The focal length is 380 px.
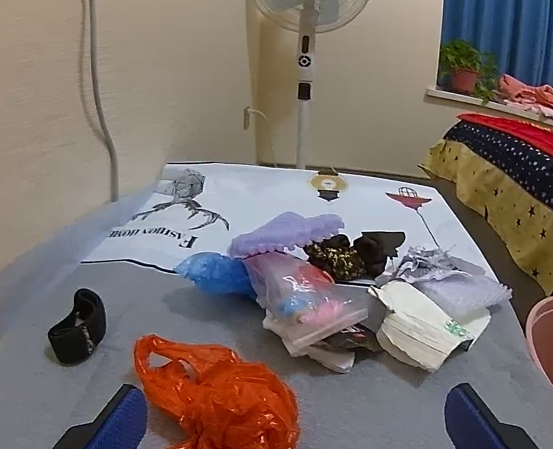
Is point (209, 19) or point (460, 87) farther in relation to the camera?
point (460, 87)

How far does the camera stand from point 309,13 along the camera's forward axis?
1.22 m

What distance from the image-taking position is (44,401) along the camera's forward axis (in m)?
0.21

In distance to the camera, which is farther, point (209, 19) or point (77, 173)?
point (209, 19)

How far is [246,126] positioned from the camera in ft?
4.62

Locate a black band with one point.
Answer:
[78, 326]

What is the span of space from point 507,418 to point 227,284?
24.2 cm

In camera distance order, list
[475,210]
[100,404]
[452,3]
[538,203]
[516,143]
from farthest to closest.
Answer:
1. [452,3]
2. [475,210]
3. [516,143]
4. [538,203]
5. [100,404]

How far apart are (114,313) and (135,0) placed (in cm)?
43.4

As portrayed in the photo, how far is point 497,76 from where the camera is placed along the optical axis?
1.88 meters

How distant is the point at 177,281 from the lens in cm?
36.3

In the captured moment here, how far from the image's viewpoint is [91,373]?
0.795 ft

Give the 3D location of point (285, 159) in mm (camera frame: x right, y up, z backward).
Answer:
(41, 297, -1702)

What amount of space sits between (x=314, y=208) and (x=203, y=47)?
51.7 centimetres

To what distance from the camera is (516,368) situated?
24.3 centimetres

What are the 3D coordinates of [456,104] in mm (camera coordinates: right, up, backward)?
(809, 579, -1534)

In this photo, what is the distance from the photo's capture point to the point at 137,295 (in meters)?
0.34

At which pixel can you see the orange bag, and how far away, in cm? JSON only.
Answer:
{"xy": [215, 426], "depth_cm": 16.9}

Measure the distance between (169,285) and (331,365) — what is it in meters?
0.18
